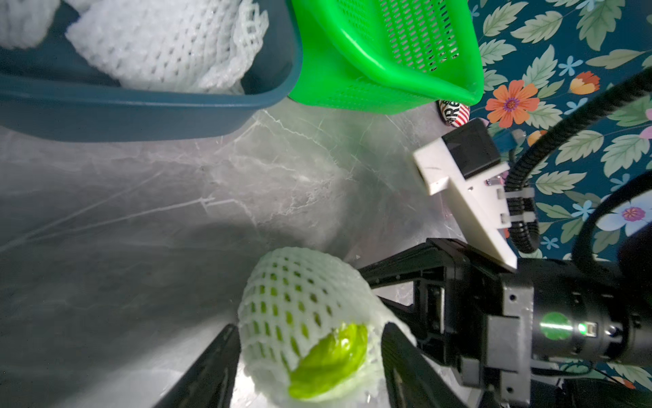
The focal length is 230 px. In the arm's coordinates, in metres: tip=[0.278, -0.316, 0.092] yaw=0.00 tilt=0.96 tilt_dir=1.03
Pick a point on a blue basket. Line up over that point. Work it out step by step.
Blue basket: pixel (62, 101)
Going straight down, the gripper lands at: (315, 334)
Error right in the picture: about -0.092 m
Error up in the picture: about 0.072 m
Picture right, in the arm's axes = (cos(yaw), sin(yaw)) = (cos(0.00), sin(0.00)) = (1.000, 0.000)
Picture up, in the arm's axes = (-sin(yaw), cos(yaw)) = (0.000, 1.000)
Move = error right * picture right + error up * picture up = -0.092 * (1.000, 0.000) + 0.072 * (0.000, 1.000) = (-0.092, 0.072) m
New position = tip + move = (0.278, -0.316) + (-0.092, 0.072) = (0.186, -0.244) m
Distance to move = sqrt((-0.092)^2 + 0.072^2) = 0.117 m
Lined up already (within 0.02 m)? 0.117 >= 0.02, so no
